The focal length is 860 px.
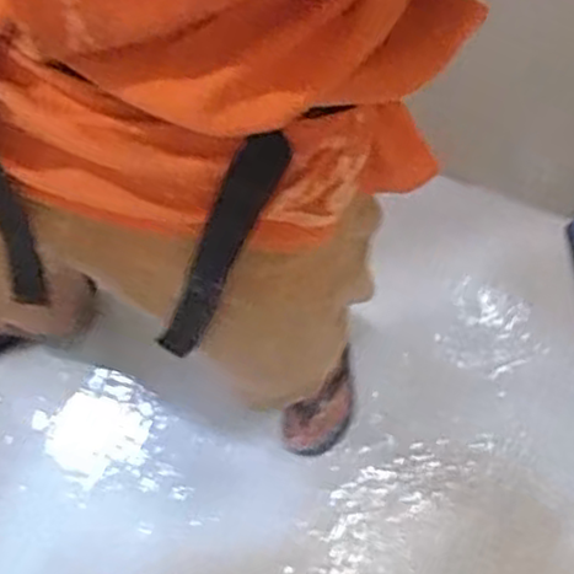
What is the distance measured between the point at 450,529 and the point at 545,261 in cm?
44.5

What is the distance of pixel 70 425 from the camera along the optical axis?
4.336 feet

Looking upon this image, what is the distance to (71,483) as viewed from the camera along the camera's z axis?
1.306 meters

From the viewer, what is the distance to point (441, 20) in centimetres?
39.3

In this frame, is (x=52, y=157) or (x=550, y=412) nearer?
(x=52, y=157)

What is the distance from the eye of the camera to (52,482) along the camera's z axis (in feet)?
4.308

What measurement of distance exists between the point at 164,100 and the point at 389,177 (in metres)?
0.146

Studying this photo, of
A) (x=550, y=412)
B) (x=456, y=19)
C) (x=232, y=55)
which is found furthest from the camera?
(x=550, y=412)

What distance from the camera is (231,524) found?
4.160 feet

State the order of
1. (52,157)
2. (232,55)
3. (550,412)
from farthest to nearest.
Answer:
(550,412)
(52,157)
(232,55)

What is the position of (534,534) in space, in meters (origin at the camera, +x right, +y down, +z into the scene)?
(0.374, 0.374, 1.250)

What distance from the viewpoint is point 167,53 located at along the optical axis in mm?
353

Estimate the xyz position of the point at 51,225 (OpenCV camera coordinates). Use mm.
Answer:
(-135, -35, 514)

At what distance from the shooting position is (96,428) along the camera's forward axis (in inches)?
51.96

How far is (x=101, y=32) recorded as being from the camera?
34.3 cm

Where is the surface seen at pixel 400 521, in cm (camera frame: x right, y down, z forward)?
(17.1, 35.3, 126.1)

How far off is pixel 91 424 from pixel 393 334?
47.9cm

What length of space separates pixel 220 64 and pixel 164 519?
40.66 inches

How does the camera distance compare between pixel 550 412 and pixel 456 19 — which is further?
pixel 550 412

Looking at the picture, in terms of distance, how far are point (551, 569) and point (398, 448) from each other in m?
0.291

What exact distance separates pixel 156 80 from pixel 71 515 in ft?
3.479

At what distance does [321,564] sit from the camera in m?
1.241
